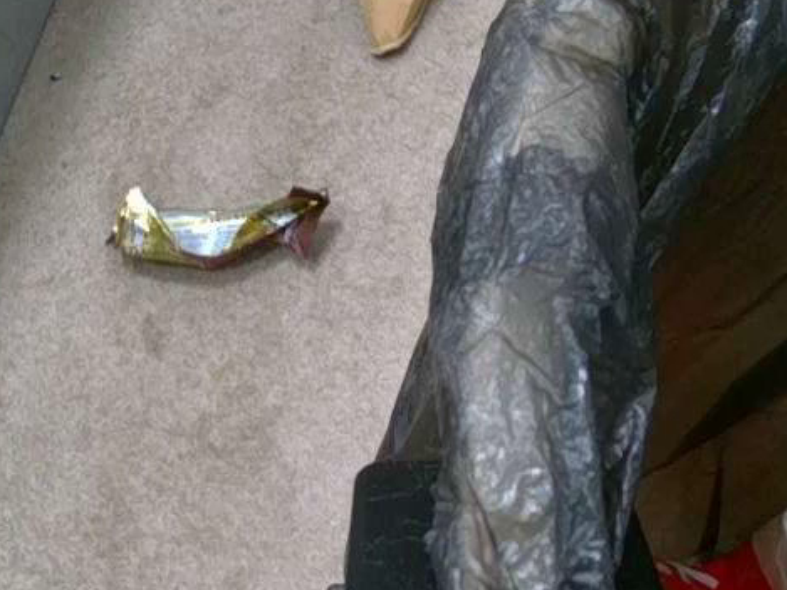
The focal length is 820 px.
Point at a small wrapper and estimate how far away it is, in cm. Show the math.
Pixel: (207, 238)
Endpoints: (113, 228), (314, 228)
Apparent span = 314 - 113 = 201 px
Physical span ~ 16.6 cm
Distance = focal length * physical span / apparent span = 820 * 16.6 / 201 = 67.7 cm
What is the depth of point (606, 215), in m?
0.125
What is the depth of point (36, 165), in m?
0.784
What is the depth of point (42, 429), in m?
0.627
